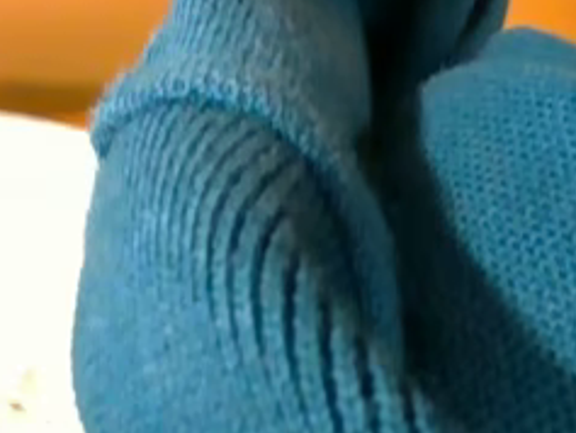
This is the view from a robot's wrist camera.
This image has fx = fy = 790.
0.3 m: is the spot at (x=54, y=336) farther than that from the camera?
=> Yep.
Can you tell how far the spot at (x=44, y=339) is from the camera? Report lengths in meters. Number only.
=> 0.430
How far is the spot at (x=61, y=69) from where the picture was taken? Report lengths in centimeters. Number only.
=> 52.8
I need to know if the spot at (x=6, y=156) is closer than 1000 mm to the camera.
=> Yep.
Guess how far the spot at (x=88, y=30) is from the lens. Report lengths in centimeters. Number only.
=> 47.9
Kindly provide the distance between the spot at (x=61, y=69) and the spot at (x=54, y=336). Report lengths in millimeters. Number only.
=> 183
